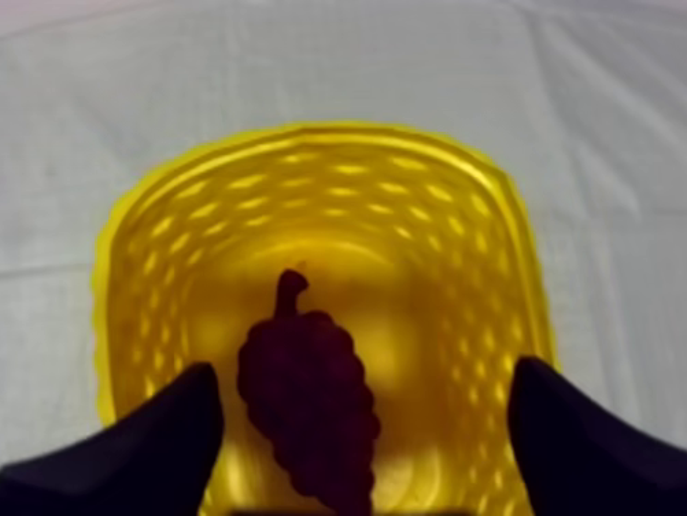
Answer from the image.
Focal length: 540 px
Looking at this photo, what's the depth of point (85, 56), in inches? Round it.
13 inches
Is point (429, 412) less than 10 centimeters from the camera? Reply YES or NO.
NO
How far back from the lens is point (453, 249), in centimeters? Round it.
27 centimeters
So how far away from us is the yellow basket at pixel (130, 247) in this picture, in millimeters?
207 millimeters
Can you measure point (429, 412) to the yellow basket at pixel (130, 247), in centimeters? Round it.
18 centimeters
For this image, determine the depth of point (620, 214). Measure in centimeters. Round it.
33 centimeters
